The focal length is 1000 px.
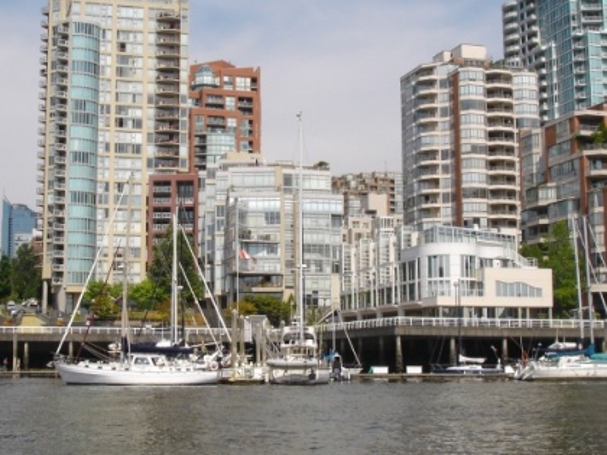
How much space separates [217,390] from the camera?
77.4m

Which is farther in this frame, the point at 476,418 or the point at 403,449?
the point at 476,418

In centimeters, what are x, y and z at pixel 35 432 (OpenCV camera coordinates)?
(-1218, 933, 4482)

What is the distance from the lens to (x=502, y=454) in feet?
123

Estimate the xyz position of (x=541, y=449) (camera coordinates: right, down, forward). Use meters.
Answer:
(9.17, 8.60, 38.97)

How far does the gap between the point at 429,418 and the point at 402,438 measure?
10.2 metres

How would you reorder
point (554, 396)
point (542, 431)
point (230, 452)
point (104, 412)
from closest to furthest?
1. point (230, 452)
2. point (542, 431)
3. point (104, 412)
4. point (554, 396)

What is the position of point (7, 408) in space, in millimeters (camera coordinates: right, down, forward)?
(-17736, 10851, 59141)

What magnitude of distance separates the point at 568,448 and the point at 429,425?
10272 mm

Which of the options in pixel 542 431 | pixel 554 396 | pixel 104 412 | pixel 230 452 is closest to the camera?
pixel 230 452

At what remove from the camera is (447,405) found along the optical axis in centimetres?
6207

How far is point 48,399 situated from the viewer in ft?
218

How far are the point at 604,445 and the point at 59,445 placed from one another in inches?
860

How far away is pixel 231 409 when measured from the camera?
190 ft

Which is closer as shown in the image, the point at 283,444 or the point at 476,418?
the point at 283,444

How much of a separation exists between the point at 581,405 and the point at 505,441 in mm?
21741

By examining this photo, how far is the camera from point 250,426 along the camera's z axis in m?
47.2

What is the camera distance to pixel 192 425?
4787 cm

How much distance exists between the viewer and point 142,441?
4139cm

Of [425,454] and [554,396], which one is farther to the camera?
[554,396]

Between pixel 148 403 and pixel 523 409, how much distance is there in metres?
22.9

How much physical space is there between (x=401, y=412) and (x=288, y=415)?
6670 millimetres

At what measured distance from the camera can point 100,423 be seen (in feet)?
160
